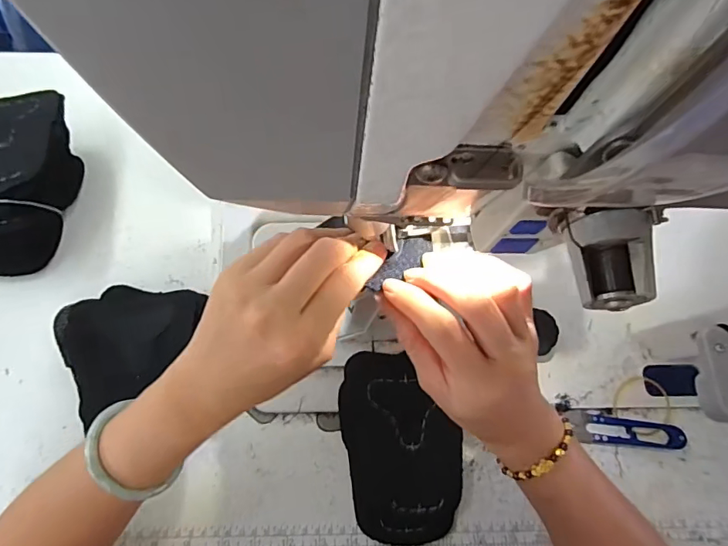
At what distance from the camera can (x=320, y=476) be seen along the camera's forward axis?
0.39m

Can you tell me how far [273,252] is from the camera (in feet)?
0.77

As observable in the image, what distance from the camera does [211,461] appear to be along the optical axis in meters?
0.39

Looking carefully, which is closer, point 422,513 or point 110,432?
point 110,432

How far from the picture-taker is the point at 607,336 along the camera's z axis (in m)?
0.45

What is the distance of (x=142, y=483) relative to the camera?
0.27m

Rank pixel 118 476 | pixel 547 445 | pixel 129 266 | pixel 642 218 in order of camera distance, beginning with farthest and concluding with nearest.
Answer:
pixel 129 266
pixel 547 445
pixel 118 476
pixel 642 218

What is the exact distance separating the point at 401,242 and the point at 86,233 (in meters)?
0.36

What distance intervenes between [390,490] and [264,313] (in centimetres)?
23.8

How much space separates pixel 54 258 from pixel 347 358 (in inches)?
11.91

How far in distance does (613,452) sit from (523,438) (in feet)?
0.62

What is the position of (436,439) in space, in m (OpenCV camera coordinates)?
(0.060, 0.141, 0.394)

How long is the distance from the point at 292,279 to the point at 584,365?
330 millimetres

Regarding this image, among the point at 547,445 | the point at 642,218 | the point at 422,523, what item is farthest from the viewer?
the point at 422,523

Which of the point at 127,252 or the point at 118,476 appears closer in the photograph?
the point at 118,476

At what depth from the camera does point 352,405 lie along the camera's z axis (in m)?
0.40

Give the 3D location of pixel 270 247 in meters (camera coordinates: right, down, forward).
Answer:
(-0.047, -0.012, 0.237)

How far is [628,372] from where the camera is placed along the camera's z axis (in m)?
0.44

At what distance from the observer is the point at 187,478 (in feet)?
1.25

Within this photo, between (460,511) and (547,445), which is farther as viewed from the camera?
(460,511)

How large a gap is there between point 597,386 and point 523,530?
144 millimetres

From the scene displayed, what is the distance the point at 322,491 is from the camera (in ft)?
1.26

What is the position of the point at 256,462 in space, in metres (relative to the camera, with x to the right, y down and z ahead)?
(-0.092, 0.161, 0.390)
